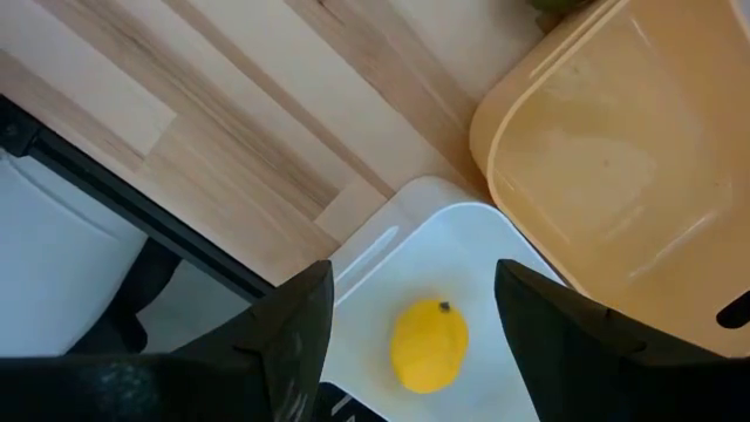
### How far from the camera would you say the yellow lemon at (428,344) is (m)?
0.243 m

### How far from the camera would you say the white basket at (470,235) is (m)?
0.256 m

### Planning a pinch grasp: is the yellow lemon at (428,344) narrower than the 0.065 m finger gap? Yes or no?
Yes

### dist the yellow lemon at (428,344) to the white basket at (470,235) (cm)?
7.6 cm

